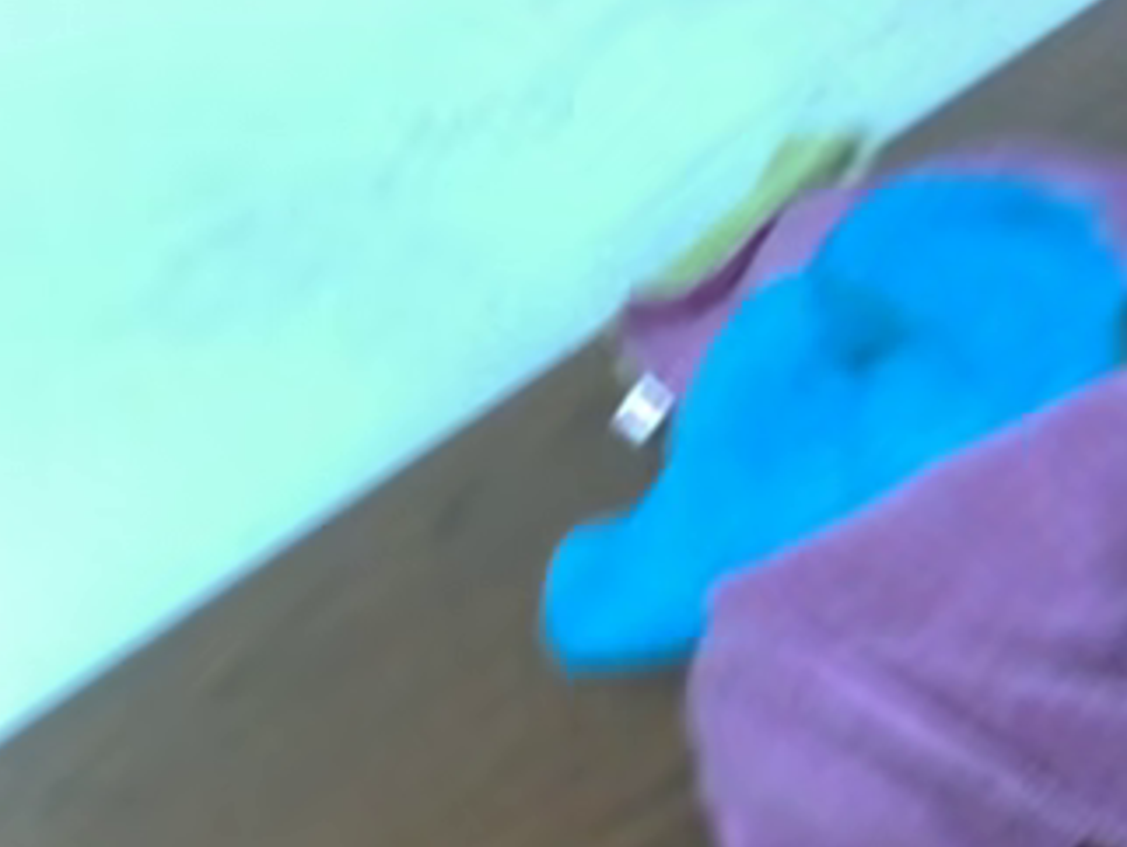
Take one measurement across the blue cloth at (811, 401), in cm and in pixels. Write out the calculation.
Physical span ≈ 23.2 cm
Edges: (548, 580), (1096, 210)
Span in the image = √((1096 − 548)² + (580 − 210)²) = 661 px
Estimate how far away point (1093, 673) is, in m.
0.29
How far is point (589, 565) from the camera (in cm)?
44.8
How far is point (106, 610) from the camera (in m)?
0.66
